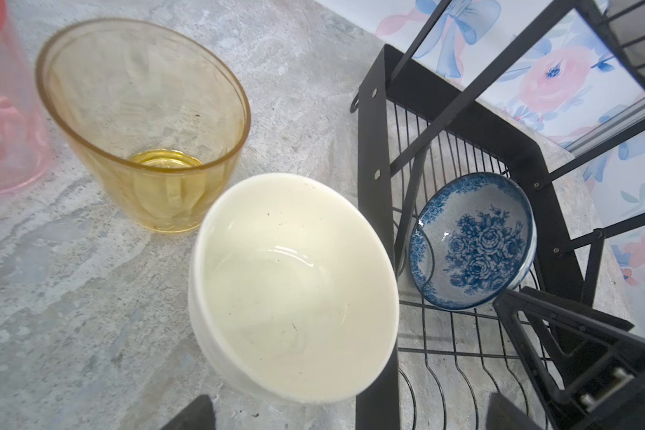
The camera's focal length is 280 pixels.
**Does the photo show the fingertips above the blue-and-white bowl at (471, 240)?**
no

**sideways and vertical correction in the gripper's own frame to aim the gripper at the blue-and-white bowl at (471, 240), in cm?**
12.6 to the right; 3.1 down

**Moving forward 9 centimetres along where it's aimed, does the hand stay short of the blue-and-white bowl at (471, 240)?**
yes

